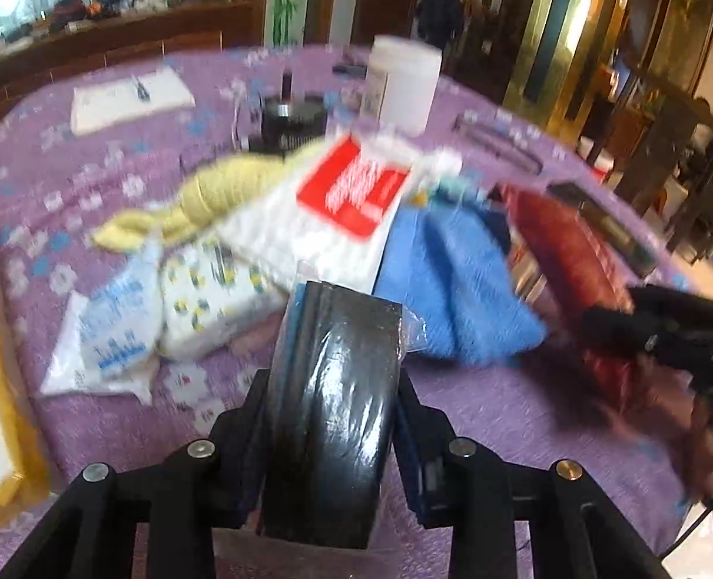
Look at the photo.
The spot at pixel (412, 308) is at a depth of 0.157 m.
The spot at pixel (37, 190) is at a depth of 0.239 m.
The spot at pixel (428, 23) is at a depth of 2.523 m.
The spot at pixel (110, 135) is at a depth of 0.322 m.
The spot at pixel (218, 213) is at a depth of 0.215 m.
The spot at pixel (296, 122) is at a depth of 0.277 m.
